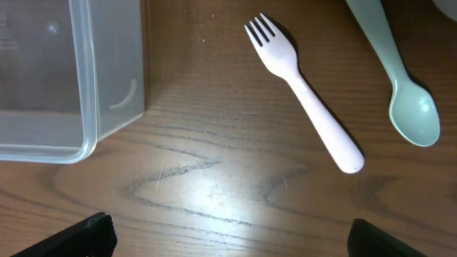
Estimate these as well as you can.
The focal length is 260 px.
If the arm must approach the spoon at (413,110) from the side without crossing over the fork at (271,43) in the image, should it come from the right or left?
right

Suppose a toss meant for the spoon at (413,110) hit the fork at (271,43) instead. Did it go wide to the left or right of the target, as seen by the camera?
left

